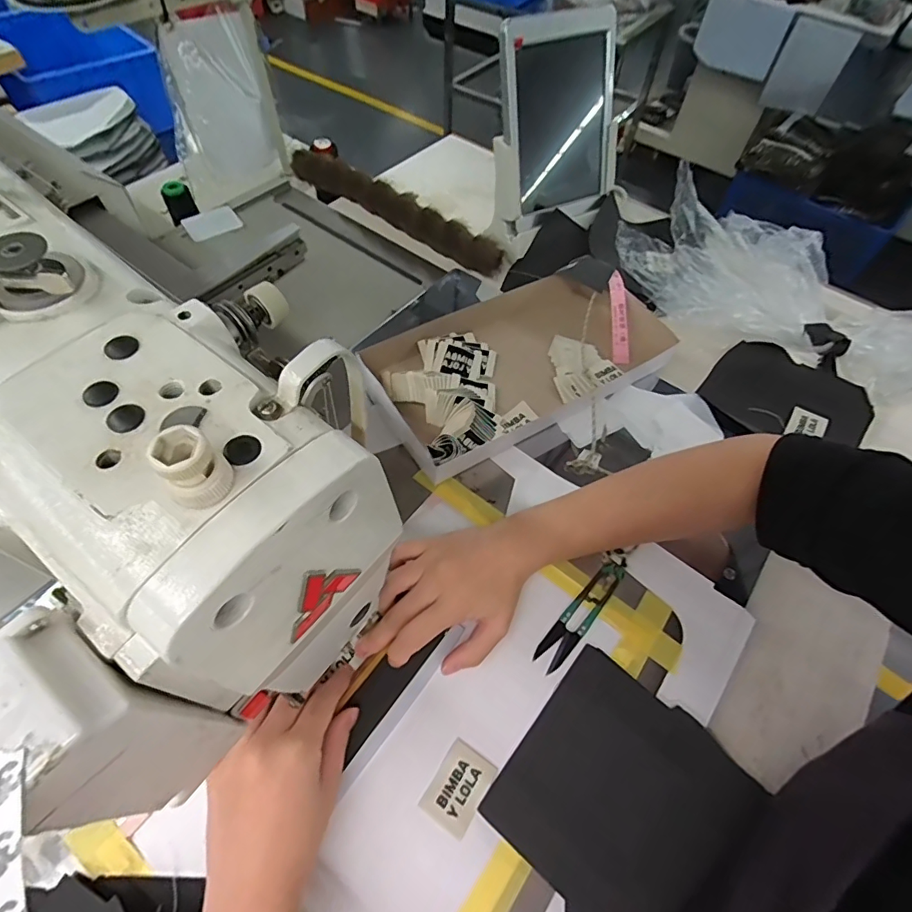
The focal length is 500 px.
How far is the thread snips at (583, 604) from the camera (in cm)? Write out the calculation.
Opposite edges: (619, 549), (535, 660)
True size ≈ 11.3 cm
Apparent size = √((619 − 535)² + (660 − 549)²) = 139 px
Depth = focal length × true size ÷ apparent size = 500 × 11.3 ÷ 139 = 40.6 cm
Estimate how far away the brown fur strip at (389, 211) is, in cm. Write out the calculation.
Opposite edges: (292, 154), (502, 264)
True size ≈ 32.6 cm
Apparent size = √((502 − 292)² + (264 − 154)²) = 237 px
Depth = focal length × true size ÷ apparent size = 500 × 32.6 ÷ 237 = 68.8 cm
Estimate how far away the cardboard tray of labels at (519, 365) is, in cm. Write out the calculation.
Opposite edges: (390, 429), (636, 299)
True size ≈ 29.9 cm
Apparent size = √((636 − 390)² + (429 − 299)²) = 278 px
Depth = focal length × true size ÷ apparent size = 500 × 29.9 ÷ 278 = 53.8 cm
